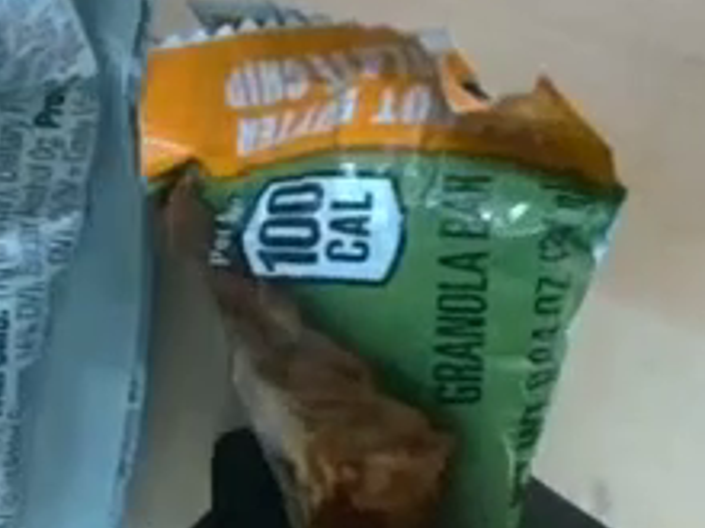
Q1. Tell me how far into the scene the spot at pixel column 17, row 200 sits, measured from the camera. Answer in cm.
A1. 8.0

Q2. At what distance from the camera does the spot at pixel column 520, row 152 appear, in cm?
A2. 7.1

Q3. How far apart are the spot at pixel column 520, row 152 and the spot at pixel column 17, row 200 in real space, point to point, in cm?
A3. 3.8

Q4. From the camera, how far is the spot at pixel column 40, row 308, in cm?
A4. 8.6

